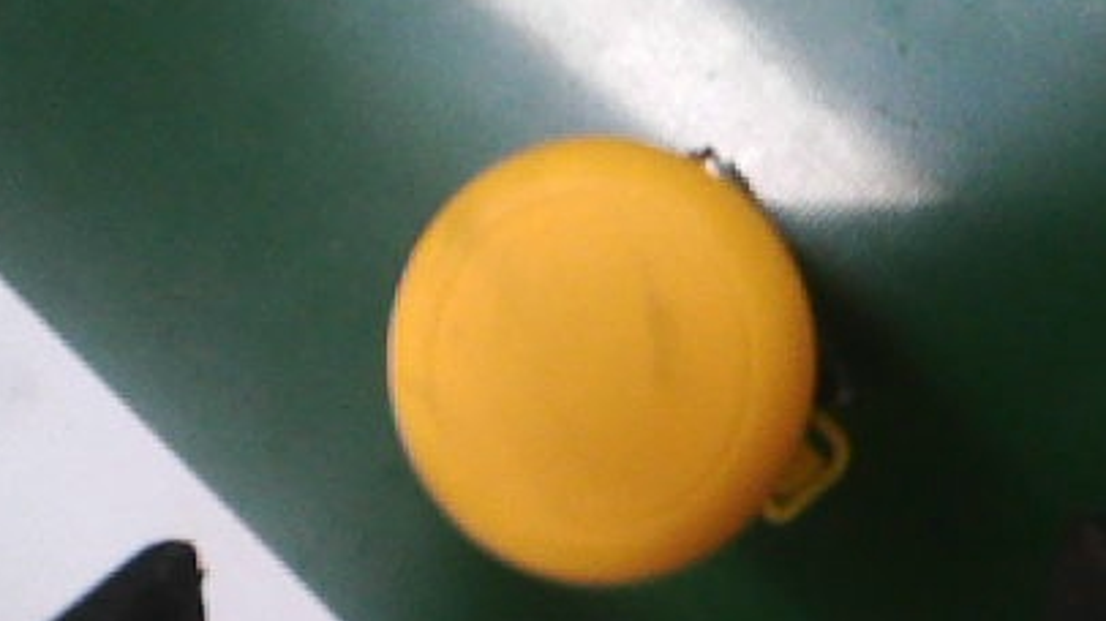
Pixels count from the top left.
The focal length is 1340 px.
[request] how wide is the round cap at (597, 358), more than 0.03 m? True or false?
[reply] True
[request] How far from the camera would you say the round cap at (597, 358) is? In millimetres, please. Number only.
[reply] 127
